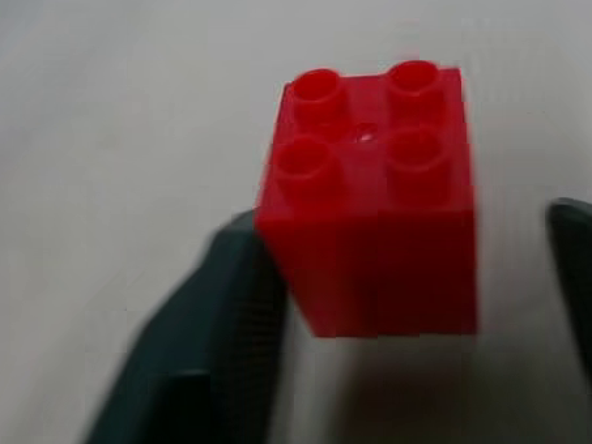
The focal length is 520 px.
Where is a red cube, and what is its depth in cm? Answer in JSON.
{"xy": [367, 222], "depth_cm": 6.8}
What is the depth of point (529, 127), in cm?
11.7
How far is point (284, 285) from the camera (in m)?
0.09
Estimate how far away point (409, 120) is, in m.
0.08
